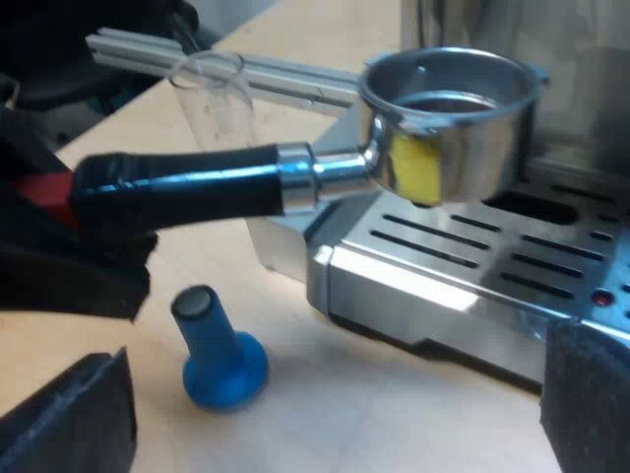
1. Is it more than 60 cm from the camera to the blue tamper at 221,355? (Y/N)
N.
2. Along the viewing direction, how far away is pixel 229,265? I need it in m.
0.44
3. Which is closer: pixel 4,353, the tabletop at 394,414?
tabletop at 394,414
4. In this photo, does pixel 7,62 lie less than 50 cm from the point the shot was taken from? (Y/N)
N.
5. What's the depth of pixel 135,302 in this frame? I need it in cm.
22
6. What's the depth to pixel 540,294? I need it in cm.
30
